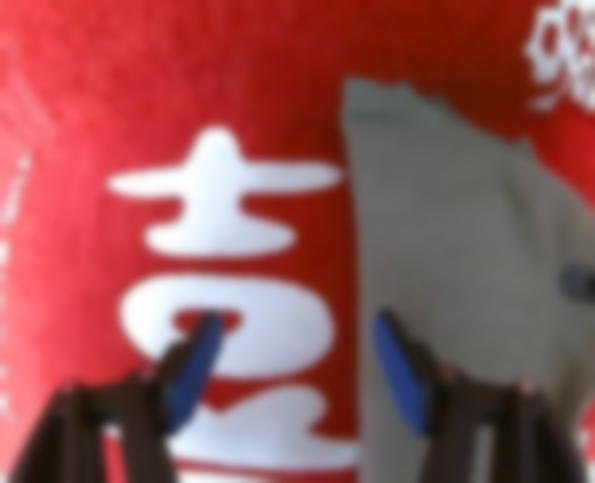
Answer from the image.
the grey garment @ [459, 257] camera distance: 7 in
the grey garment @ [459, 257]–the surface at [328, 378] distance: 5 in
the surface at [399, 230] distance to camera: 7 in
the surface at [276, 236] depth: 8 in
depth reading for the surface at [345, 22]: 5 in
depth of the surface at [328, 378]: 6 in
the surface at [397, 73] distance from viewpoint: 7 in
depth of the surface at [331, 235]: 8 in
